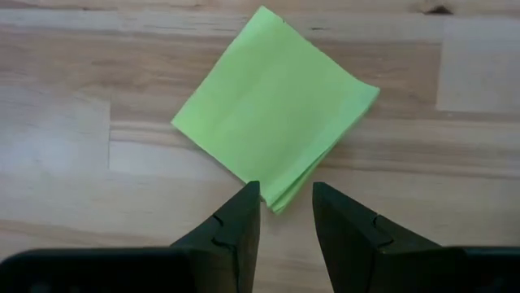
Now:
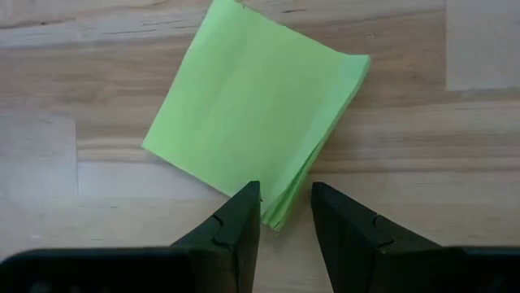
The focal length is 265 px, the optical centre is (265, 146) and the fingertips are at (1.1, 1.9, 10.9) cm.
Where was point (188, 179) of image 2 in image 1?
[208, 159]
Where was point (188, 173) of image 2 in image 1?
[209, 154]
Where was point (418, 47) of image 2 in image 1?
[417, 72]
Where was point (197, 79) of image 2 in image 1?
[228, 78]
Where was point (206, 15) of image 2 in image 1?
[247, 23]
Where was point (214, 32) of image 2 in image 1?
[251, 39]
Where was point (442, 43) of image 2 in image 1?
[436, 71]
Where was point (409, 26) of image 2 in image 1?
[411, 54]
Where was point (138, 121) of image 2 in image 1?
[168, 109]
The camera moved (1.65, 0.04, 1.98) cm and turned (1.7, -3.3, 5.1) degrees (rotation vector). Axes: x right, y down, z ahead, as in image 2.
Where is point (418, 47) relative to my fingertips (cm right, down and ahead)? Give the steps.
Same point in image 1: (417, 72)
Lens distortion: small
With the camera's turn undone = (417, 72) rotated by (-1.7, 3.3, -5.1) degrees = (429, 64)
Disparity in y = 64 - 47 = 17 px
Pixels from centre = 64 - 146 = -82 px
Depth = (focal length * move down - pixels from centre * move ahead) / disparity = (265 * 0.04 - (-82) * 1.98) / 17 = (10.6 - (-162.36)) / 17 = 172.96 / 17 = 10.2 cm
Right of the camera = (x - centre x) * depth / focal length = (418 - 265) * 10.2 / 265 = 5.9 cm
Down from the camera = (y - centre y) * depth / focal length = (47 - 146) * 10.2 / 265 = -3.8 cm
From the fingertips = (right, down, depth) - fingertips = (5.9, -3.8, 10.2) - (1.1, 1.9, 10.9) = (4.8, -5.7, -0.7) cm
Between the fingers? no
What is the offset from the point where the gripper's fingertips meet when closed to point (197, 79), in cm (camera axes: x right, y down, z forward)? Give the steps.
Same point in image 1: (228, 78)
Lens distortion: small
With the camera's turn undone = (228, 78) rotated by (-1.7, 3.3, -5.1) degrees = (238, 90)
Disparity in x = 238 - 197 = 41 px
Pixels from centre = 238 - 265 = -27 px
Depth = (focal length * move right - pixels from centre * move ahead) / disparity = (265 * 1.65 - (-27) * 1.98) / 41 = (437.25 - (-53.46)) / 41 = 490.71 / 41 = 12.0 cm
Right of the camera = (x - centre x) * depth / focal length = (197 - 265) * 12.0 / 265 = -3.1 cm
Down from the camera = (y - centre y) * depth / focal length = (79 - 146) * 12.0 / 265 = -3.0 cm
From the fingertips = (right, down, depth) - fingertips = (-3.1, -3.0, 12.0) - (1.1, 1.9, 10.9) = (-4.2, -4.9, 1.1) cm
Between the fingers? no
